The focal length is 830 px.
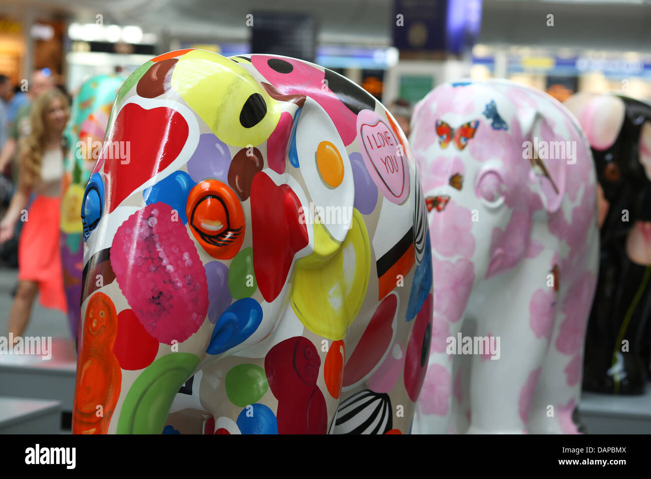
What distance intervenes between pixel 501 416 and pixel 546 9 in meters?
15.0

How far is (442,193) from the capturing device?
2199 mm

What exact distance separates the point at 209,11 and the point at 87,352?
53.0 feet

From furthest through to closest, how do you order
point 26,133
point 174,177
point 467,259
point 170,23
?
point 170,23, point 26,133, point 467,259, point 174,177

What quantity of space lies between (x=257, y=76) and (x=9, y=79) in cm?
911

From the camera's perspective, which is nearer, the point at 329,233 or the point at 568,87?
the point at 329,233

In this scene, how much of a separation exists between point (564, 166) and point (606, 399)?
1.38 meters

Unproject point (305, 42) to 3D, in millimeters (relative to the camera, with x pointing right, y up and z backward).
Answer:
(-228, 2273, -9570)

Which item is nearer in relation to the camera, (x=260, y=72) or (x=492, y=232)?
(x=260, y=72)

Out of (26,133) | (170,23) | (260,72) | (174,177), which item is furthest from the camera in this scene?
(170,23)

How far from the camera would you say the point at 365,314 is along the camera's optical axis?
57.1 inches

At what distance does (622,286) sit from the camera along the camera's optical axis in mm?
3480

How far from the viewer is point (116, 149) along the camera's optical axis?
124cm

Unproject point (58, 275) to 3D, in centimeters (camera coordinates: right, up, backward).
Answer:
(-149, -20, -464)

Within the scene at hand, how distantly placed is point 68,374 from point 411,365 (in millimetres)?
2252

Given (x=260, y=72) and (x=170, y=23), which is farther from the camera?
(x=170, y=23)

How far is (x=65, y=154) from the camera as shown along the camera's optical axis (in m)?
3.63

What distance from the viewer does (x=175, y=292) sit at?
45.9 inches

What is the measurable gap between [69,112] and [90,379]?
11.2 ft

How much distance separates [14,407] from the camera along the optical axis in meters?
2.42

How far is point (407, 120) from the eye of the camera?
4469 millimetres

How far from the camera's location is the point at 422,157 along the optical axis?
2281 millimetres

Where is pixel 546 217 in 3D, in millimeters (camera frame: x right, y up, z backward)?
(613, 60, -2301)
